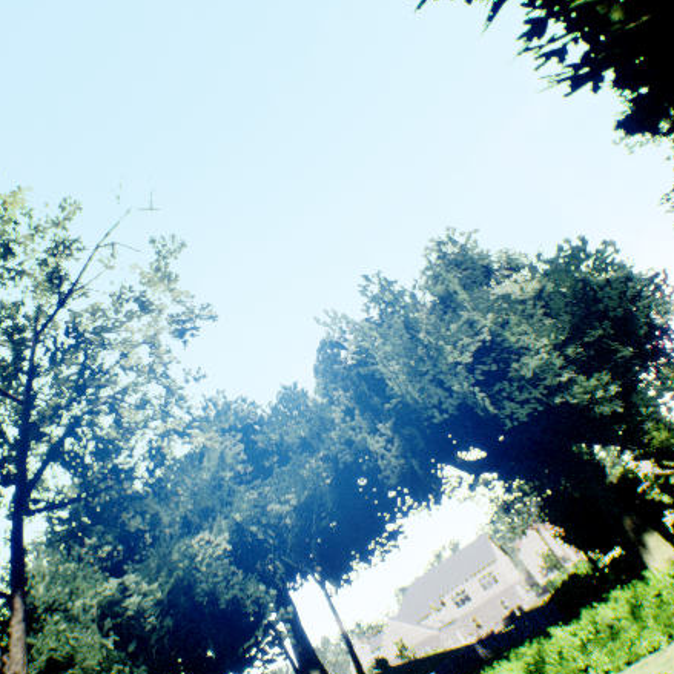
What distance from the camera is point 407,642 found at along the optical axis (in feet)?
224

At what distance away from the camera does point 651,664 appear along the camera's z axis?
1684 cm

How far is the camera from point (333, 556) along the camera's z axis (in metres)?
45.4

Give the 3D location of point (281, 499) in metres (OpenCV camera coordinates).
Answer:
(-4.99, 14.32, 42.73)

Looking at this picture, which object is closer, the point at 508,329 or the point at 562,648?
the point at 562,648

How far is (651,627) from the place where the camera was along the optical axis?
18.1m

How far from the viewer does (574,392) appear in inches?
1064

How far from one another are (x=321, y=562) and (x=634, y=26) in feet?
152

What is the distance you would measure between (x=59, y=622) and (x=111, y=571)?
5.33m

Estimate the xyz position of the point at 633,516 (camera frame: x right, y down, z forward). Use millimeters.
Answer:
(17698, 10887, 31449)

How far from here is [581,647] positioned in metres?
18.9

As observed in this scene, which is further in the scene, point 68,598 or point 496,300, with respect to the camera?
point 68,598

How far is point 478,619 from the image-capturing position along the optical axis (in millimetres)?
74370

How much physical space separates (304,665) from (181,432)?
37910 millimetres

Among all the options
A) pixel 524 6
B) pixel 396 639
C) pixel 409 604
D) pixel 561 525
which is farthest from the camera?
pixel 409 604

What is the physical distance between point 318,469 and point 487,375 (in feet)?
62.0

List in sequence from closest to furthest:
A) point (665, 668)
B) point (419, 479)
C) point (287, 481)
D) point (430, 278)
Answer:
point (665, 668)
point (419, 479)
point (430, 278)
point (287, 481)

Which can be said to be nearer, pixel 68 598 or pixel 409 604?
pixel 68 598

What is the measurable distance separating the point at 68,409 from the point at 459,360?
61.4ft

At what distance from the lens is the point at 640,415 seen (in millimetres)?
36493

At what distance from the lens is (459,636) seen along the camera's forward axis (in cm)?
7294

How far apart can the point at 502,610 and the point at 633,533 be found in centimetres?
5111

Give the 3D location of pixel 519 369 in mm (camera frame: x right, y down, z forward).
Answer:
(9664, 1764, 27432)
